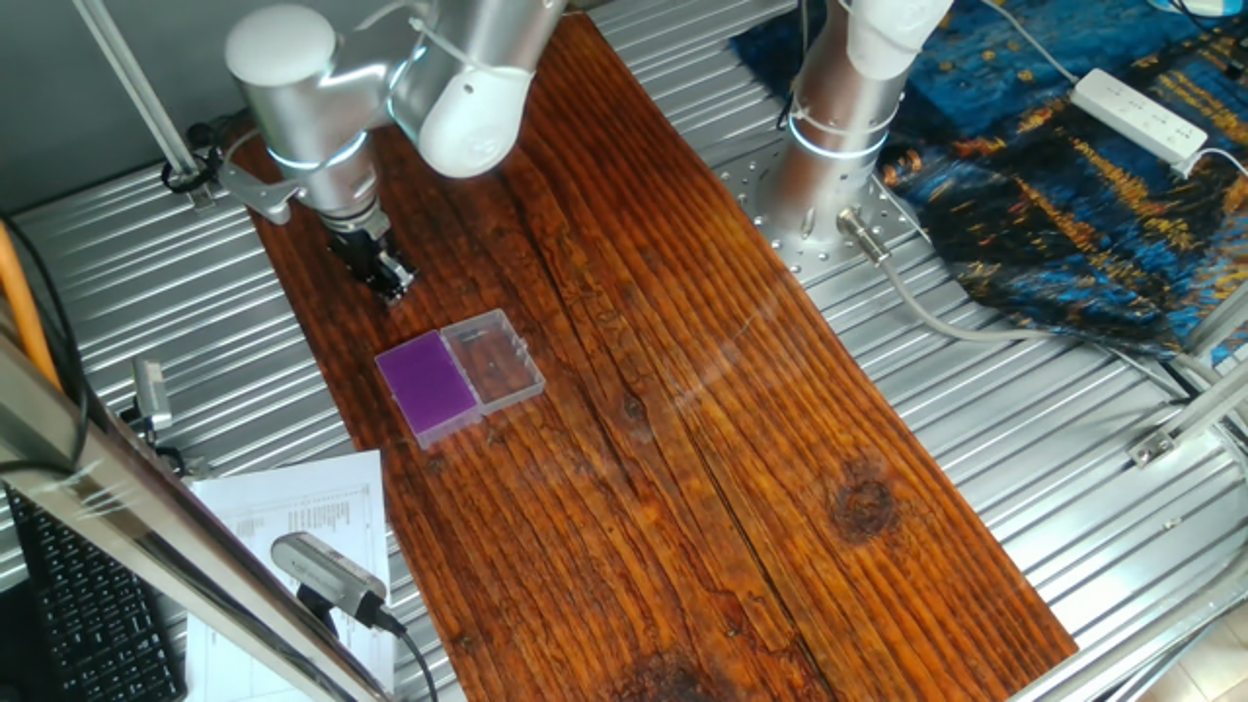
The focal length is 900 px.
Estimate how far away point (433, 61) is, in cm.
78.1
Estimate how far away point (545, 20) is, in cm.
75.0
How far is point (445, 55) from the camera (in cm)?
77.0
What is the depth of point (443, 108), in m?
0.778
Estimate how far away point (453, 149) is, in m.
0.800
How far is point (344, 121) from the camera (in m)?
0.853
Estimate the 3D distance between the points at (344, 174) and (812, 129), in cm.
55.1
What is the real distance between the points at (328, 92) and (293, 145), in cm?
7.3
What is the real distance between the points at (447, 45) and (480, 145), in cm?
9.0
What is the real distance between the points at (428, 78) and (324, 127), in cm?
12.4
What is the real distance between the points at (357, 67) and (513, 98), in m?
0.141
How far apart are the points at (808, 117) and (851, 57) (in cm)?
11.7
